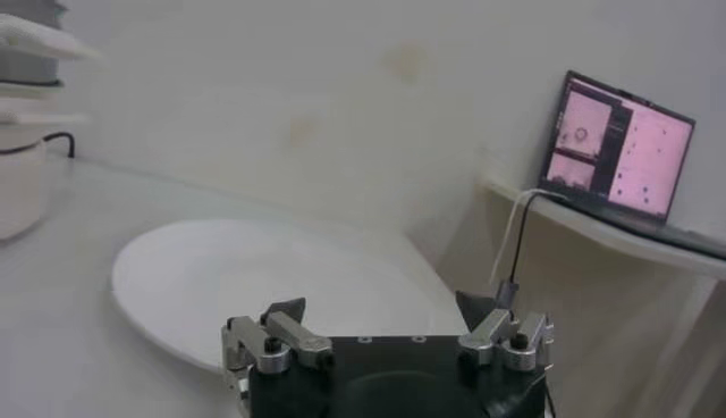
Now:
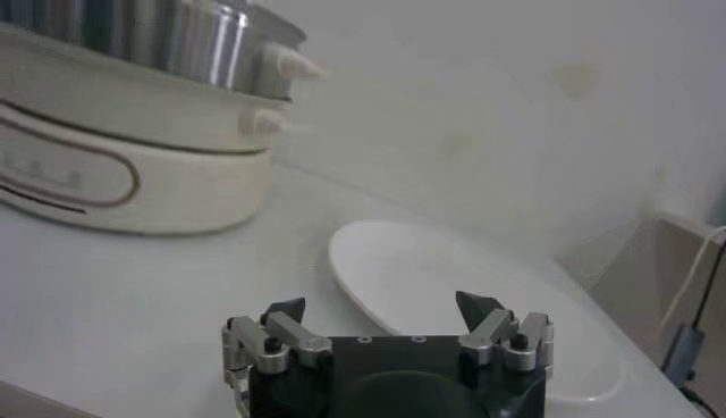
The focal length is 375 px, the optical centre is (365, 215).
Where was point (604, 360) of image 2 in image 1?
[419, 330]
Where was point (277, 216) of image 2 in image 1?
[67, 229]
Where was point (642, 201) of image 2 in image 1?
[471, 174]
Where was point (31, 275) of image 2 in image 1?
out of view
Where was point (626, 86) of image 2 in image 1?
[446, 69]
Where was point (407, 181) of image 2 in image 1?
[249, 173]
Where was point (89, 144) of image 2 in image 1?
out of view
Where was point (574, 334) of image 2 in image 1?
[398, 309]
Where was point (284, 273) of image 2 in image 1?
[52, 299]
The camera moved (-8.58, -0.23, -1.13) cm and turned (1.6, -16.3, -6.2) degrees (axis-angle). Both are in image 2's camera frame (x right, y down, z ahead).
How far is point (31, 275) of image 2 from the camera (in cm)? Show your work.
Match in image 1: out of view, so can't triangulate
Depth ~ 26.4 cm
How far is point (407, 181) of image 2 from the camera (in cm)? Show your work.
Match in image 1: (249, 173)
Lens distortion: small
With the camera's turn undone = (249, 173) rotated by (-1.6, 16.3, 6.2) degrees = (364, 179)
Parallax in x = 364 - 407 = -43 px
Pixels from centre = 364 - 365 = -1 px
Depth = (focal length * move right - pixels from centre * move ahead) / parallax = (375 * (-8.58) - (-1) * (-1.13)) / (-43) = (-3217.5 - 1.13) / (-43) = -3218.63 / (-43) = 74.9 cm
